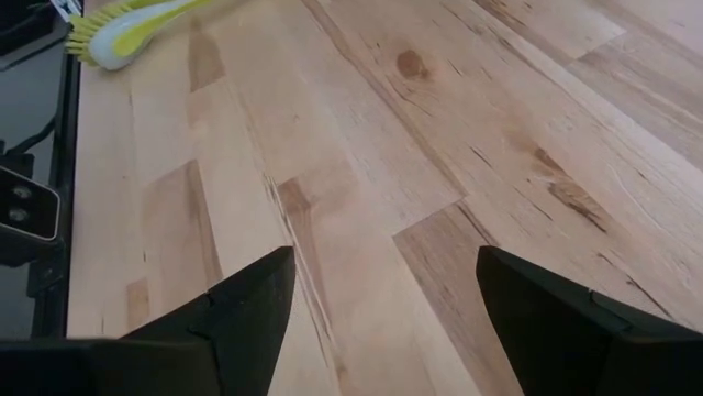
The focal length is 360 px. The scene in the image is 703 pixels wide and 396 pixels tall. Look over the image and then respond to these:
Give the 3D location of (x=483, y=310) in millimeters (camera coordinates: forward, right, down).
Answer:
(150, 53, 47)

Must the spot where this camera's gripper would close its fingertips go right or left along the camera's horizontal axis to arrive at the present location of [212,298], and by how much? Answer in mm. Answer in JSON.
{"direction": "left", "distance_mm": 40}

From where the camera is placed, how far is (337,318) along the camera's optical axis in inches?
6.44

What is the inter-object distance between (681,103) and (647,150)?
0.03 meters

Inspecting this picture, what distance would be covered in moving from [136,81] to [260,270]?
30.4 centimetres

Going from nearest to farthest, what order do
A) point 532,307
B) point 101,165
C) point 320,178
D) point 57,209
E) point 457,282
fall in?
1. point 532,307
2. point 457,282
3. point 320,178
4. point 57,209
5. point 101,165

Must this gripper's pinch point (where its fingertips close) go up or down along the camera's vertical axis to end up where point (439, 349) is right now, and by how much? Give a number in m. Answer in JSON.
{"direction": "down", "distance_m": 0.044}

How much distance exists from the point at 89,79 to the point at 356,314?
0.34m

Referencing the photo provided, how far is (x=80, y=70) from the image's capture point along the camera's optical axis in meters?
0.35

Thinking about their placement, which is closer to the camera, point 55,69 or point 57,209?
point 57,209

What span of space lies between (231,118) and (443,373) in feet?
0.69

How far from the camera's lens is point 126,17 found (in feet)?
1.03

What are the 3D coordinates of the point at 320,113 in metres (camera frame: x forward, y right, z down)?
(0.232, -0.025, -0.056)

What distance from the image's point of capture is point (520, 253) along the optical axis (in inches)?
6.19

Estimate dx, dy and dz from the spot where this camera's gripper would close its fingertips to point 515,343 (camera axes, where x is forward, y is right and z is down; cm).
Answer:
(-2.4, 2.7, 1.6)

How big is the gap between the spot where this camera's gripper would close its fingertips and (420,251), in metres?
0.06

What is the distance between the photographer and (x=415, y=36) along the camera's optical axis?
0.25 m

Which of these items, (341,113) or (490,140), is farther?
(341,113)

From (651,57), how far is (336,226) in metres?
0.19

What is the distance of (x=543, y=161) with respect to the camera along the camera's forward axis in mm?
176

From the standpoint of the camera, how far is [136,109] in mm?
287

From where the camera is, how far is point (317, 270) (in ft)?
0.58

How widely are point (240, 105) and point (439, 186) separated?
16.0cm

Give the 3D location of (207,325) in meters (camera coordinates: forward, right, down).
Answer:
(0.061, -0.026, 0.022)

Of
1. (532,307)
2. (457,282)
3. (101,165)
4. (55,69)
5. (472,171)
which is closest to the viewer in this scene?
(532,307)

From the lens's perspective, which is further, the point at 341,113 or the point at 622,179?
the point at 341,113

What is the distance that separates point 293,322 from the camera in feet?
0.55
